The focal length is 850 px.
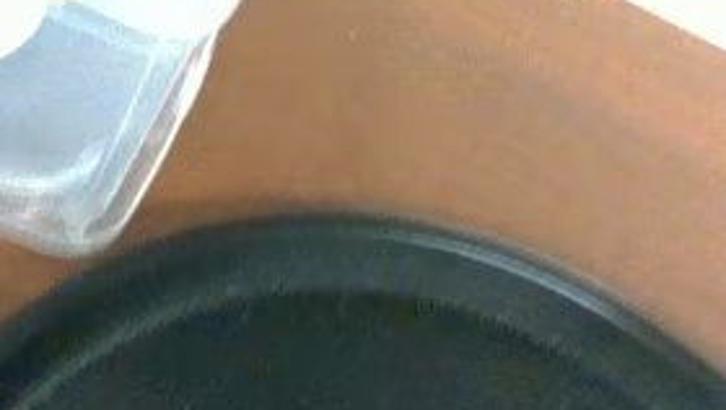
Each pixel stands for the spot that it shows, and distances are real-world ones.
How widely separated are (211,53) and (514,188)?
0.147 meters

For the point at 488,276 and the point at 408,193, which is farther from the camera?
the point at 408,193

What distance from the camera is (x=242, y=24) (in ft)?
1.246

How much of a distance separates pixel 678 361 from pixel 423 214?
0.111 m

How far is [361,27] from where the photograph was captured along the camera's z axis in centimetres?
42.2

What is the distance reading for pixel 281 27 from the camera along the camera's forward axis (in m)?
0.392

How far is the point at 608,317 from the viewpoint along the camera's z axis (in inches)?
13.41

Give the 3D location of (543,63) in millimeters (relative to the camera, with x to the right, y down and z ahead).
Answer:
(93, -75, 477)

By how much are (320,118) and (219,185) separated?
7.0cm

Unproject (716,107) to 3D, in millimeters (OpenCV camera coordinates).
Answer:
(202, -56, 535)

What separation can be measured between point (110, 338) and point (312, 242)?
8.2cm

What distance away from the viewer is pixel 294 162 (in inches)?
13.26

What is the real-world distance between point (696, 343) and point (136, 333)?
245 mm

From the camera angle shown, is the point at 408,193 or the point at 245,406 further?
the point at 408,193

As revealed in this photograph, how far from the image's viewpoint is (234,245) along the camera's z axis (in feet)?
0.919

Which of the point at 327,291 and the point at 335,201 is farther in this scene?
the point at 335,201

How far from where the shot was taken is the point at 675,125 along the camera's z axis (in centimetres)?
49.6

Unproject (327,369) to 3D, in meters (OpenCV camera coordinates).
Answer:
(-0.012, 0.054, 0.275)

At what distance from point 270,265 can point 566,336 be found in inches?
4.78

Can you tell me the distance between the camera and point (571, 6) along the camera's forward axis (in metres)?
0.537

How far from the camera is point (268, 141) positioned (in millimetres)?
338

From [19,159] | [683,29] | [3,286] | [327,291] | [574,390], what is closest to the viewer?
[3,286]

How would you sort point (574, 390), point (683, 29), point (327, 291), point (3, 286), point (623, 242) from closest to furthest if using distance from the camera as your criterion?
point (3, 286), point (327, 291), point (574, 390), point (623, 242), point (683, 29)
